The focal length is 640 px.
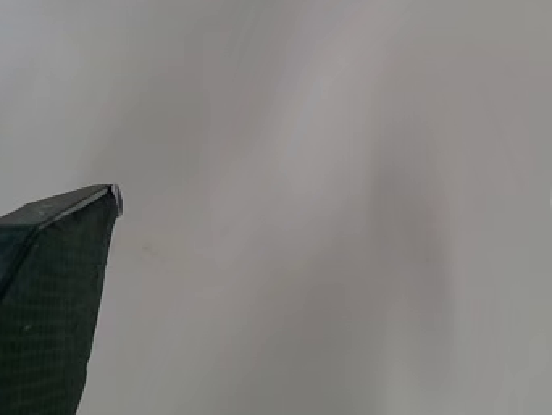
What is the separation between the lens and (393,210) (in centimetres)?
18.8

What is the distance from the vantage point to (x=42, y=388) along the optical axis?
2.90 inches

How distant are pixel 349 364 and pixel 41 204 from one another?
0.090m

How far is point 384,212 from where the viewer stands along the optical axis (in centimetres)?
18.8

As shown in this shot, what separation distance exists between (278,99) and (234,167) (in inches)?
1.37

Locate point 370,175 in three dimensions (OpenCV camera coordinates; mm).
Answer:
(30, -10, 198)

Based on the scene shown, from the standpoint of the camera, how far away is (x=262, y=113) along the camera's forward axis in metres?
0.216

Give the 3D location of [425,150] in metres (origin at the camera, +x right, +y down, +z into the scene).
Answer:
(0.048, -0.018, 0.204)

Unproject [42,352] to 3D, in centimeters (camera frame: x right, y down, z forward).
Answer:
(-2.6, 1.6, 7.4)

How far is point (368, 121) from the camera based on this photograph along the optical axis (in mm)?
214

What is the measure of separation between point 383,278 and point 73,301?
0.343 ft

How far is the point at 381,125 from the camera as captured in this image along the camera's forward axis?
0.212m

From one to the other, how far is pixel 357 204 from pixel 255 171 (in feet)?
0.110

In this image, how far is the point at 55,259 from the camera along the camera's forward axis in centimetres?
7.9

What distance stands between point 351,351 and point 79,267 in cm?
9.0

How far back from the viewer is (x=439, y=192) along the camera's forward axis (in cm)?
19.2

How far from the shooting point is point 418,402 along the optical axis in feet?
0.495
